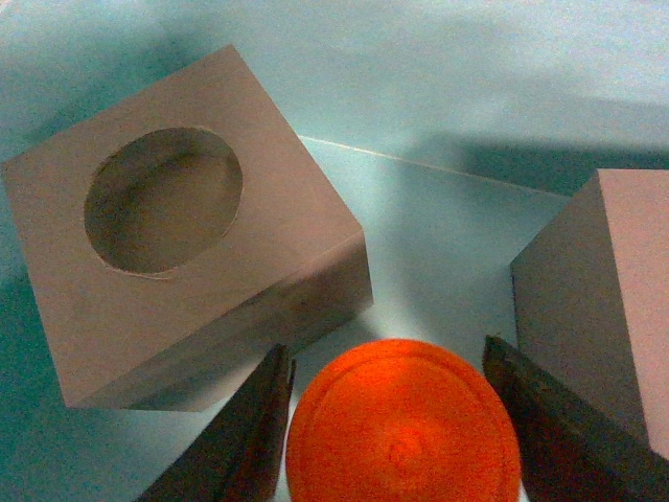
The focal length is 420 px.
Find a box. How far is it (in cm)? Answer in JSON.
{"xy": [191, 243], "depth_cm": 12.7}
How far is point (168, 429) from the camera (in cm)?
18.1
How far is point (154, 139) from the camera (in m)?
0.141
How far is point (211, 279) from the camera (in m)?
0.116
